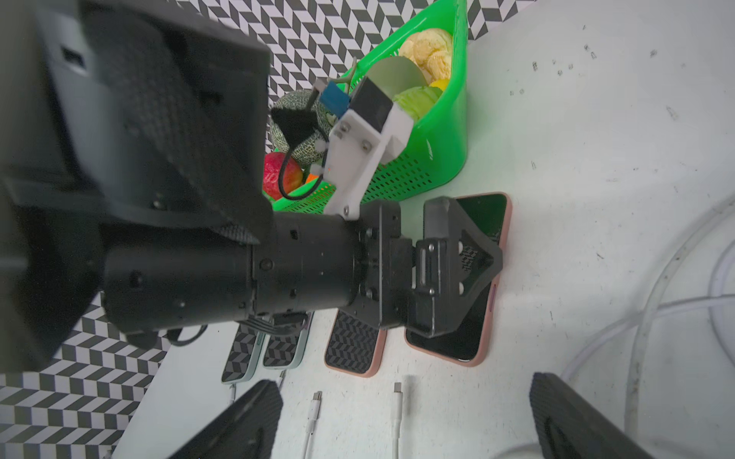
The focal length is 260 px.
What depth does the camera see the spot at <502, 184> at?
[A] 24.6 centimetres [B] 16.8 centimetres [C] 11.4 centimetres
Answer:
A
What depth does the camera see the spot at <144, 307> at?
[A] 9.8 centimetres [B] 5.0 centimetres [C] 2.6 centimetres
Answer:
A
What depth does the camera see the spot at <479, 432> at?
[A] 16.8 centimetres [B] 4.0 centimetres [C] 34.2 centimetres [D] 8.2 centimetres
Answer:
A
